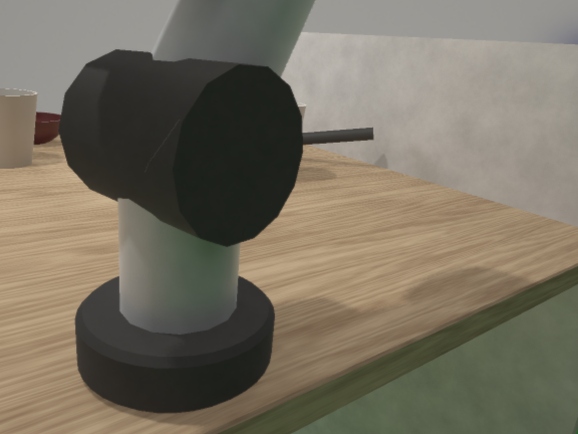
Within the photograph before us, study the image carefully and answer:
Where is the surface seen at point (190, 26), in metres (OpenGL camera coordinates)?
(-0.049, 0.094, -0.239)

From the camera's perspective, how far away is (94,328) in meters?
0.265

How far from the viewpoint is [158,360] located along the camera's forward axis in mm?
245

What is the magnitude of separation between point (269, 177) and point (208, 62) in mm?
65

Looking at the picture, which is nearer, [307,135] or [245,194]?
[245,194]

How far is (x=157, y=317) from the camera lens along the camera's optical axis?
263 mm

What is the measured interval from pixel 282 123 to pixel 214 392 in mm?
146

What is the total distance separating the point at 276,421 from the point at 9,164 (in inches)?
22.50

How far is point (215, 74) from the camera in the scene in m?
0.212

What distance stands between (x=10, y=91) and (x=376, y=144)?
0.603 metres

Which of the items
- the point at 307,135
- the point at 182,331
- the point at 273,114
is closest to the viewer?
the point at 273,114

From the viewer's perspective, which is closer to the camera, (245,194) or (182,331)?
(245,194)

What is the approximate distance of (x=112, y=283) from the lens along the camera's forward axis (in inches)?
12.34

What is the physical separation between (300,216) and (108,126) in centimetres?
37.2

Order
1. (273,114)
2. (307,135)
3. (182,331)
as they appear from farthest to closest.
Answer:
(307,135) > (182,331) > (273,114)

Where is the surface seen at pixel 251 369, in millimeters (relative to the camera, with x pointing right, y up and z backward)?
(-21, -85, -273)

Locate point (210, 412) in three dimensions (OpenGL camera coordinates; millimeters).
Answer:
(-42, -105, -262)

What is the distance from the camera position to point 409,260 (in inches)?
19.21

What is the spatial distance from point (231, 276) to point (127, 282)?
5.6cm

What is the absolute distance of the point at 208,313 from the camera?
270mm

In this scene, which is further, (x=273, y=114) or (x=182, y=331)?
(x=182, y=331)

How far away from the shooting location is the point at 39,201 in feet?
1.816

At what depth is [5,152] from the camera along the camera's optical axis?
2.152 ft
